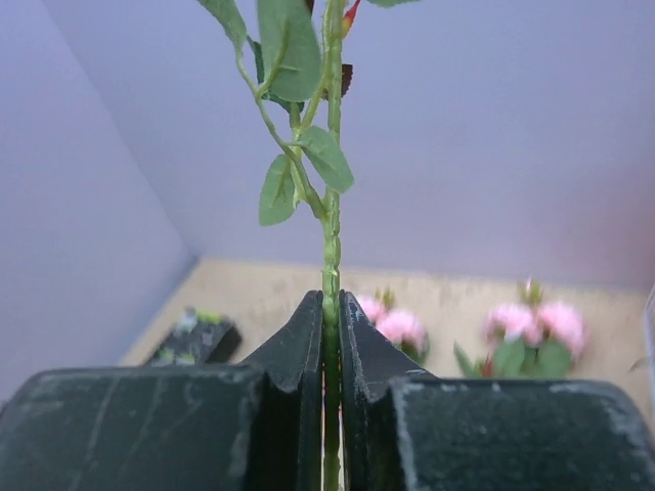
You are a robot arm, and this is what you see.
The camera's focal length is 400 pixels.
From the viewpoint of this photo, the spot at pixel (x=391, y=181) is 23.1 in away.
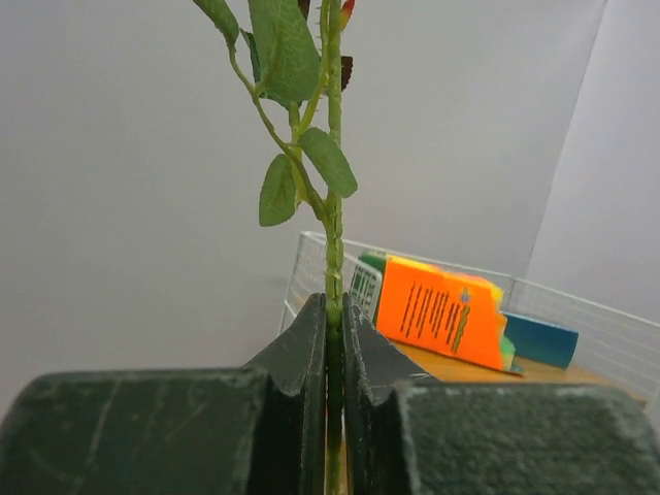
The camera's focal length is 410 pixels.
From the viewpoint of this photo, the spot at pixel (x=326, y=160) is 4.7 in away.
